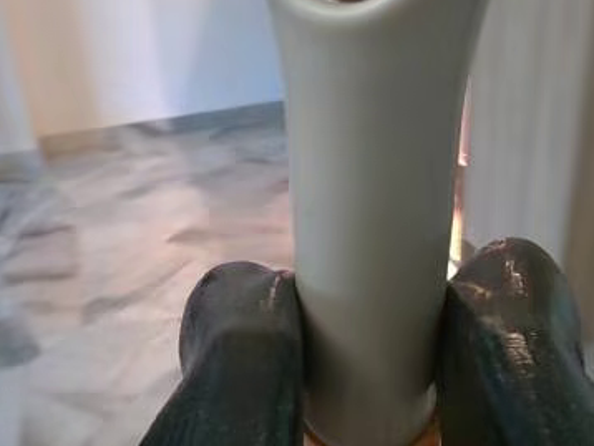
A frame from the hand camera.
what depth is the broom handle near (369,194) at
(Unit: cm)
7.6 cm
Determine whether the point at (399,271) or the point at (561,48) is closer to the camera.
The point at (399,271)
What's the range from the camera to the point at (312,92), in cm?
7.3 cm
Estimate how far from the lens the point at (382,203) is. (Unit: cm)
7.7 cm
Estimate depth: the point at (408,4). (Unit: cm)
6.5 cm
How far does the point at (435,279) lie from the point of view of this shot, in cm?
8.5 cm
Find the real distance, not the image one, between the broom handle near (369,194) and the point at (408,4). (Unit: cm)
2.1 cm
